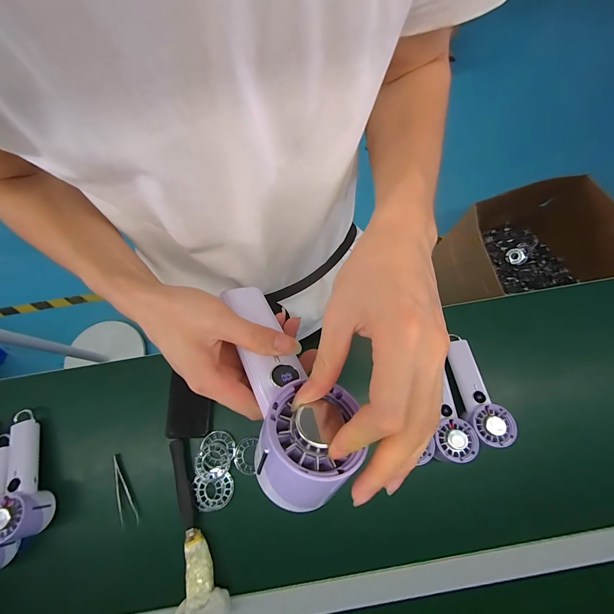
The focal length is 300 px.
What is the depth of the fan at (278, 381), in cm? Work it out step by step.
Edges: (258, 288), (302, 513)
True span across the view ≈ 17.1 cm
Span in pixels = √((302 - 258)² + (513 - 288)²) = 229 px
Distance from the camera = focal length · true span / span in pixels = 300 · 17.1 / 229 = 22.4 cm
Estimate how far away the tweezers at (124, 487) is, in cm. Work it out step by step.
Edges: (113, 456), (124, 524)
True span across the view ≈ 11.7 cm
Span in pixels = √((124 - 113)² + (524 - 456)²) = 69 px
Distance from the camera = focal length · true span / span in pixels = 300 · 11.7 / 69 = 50.9 cm
